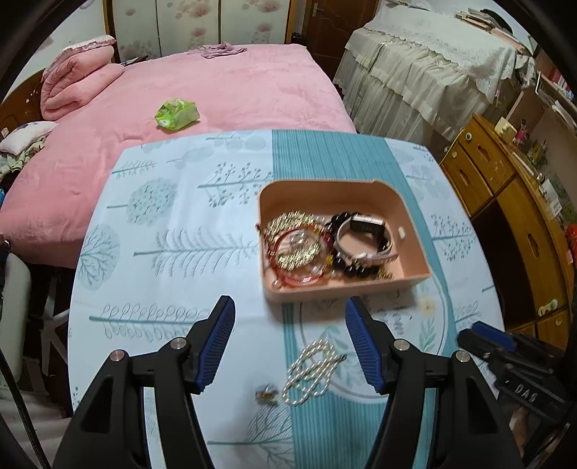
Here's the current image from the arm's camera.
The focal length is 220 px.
### Point column 170, row 83 or point column 392, row 288: which one is farther away from the camera?
Point column 170, row 83

### How far away from the viewer does point column 167, row 134 sit?
~52.3 centimetres

### Depth of point column 145, row 393 from the viewer?
~15.7 centimetres

### How far are point column 349, row 66 and point column 287, row 349 from each other?
~217.1 centimetres

### Depth of point column 287, row 349 from the viewer?
~20.1 centimetres

### What depth does the camera see point column 279, row 294 at?
~19.0 centimetres

